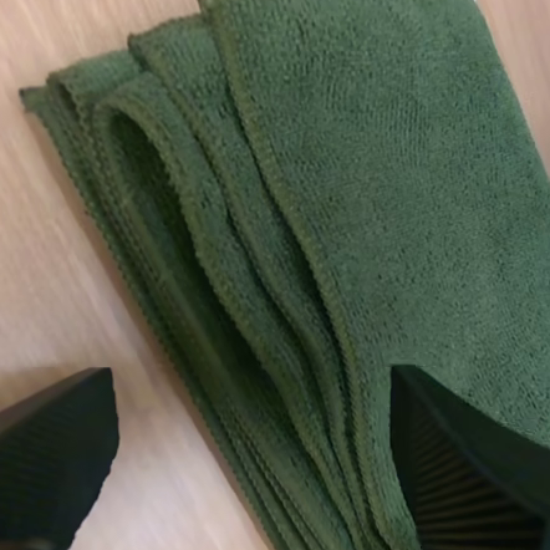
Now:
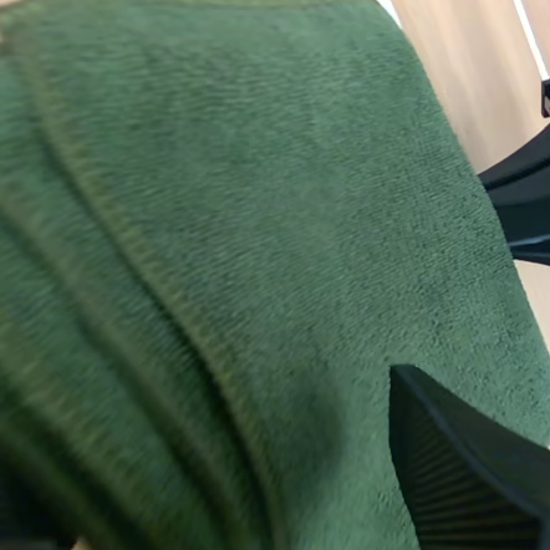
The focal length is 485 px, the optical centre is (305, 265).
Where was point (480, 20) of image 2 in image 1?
[547, 21]
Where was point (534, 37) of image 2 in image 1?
out of view
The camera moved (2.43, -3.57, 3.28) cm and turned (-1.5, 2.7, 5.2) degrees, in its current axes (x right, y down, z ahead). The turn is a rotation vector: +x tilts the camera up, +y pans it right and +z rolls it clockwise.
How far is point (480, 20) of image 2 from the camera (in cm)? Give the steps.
In image 1: (547, 21)
Lens distortion: small
Without the rotation = (547, 21) rotated by (1.5, -2.7, -5.2) degrees = (499, -10)
Disparity in y = -10 - 20 = -30 px
Pixels from centre = -10 - 265 = -275 px
Depth = (focal length * move down - pixels from centre * move ahead) / disparity = (485 * (-3.57) - (-275) * 3.28) / (-30) = (-1731.45 - (-902)) / (-30) = -829.45 / (-30) = 27.6 cm
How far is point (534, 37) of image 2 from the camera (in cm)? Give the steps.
In image 1: out of view, so can't triangulate
Depth by eye ~ 31.8 cm
